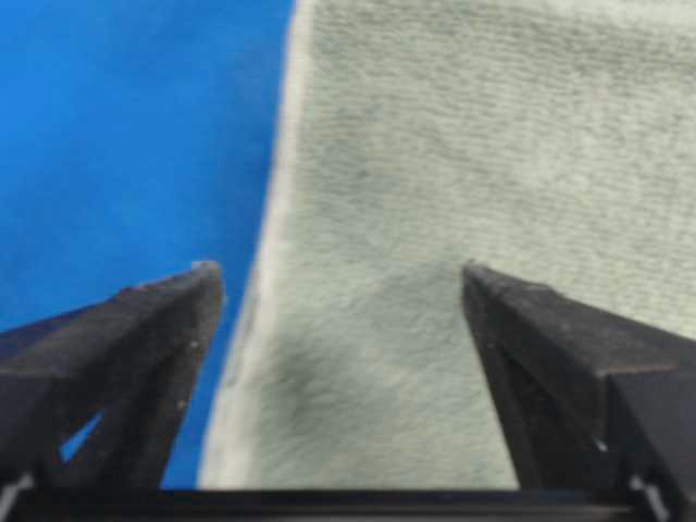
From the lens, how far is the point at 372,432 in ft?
0.591

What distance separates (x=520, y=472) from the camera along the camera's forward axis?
0.421 ft

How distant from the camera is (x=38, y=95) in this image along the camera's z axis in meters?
0.255

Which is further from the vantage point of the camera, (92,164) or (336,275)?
(92,164)

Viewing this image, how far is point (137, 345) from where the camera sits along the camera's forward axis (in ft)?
0.383

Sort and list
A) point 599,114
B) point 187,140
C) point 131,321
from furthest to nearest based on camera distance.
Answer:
point 187,140, point 599,114, point 131,321

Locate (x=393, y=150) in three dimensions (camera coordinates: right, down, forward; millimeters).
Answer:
(14, -26, 172)

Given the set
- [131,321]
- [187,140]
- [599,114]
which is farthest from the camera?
[187,140]

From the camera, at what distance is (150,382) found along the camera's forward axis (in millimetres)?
138

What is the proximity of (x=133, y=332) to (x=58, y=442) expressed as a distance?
0.026 meters

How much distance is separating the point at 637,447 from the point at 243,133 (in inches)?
6.92

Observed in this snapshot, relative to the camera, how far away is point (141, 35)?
24.0 centimetres

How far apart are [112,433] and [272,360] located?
0.203 ft

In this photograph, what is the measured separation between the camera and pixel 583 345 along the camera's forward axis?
10.5cm

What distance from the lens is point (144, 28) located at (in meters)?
0.240

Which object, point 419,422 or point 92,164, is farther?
point 92,164

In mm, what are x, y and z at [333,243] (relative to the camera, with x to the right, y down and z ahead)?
(-1, -4, 180)

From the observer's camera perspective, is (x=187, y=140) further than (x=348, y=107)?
Yes

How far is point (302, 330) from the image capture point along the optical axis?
0.184 meters

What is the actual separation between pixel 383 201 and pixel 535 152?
39 mm

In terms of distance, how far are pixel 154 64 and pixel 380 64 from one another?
4.03 inches

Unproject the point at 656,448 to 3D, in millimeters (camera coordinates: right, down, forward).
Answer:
(40, 24, 86)

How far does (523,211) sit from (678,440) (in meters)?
0.088
